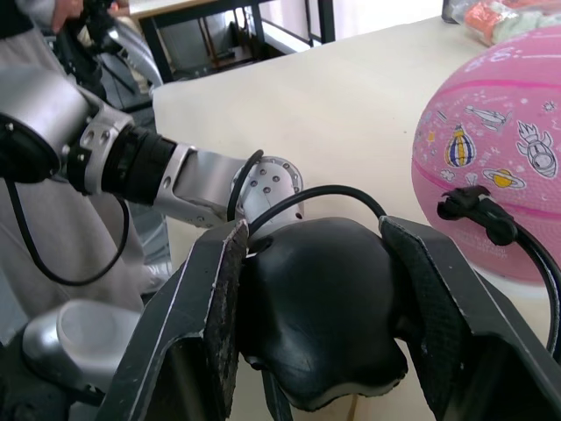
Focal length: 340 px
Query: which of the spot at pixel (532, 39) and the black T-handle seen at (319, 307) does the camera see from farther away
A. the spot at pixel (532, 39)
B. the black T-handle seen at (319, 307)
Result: A
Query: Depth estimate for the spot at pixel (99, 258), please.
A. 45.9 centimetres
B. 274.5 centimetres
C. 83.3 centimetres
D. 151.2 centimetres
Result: C
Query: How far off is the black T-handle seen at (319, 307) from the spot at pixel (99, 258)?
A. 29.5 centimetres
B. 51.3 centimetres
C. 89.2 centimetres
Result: C
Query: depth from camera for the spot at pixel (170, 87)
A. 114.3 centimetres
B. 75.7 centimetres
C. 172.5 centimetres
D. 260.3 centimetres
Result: B
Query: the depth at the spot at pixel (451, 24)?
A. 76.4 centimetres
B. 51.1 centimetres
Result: A
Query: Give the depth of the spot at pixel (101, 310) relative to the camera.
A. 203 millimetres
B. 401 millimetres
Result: B
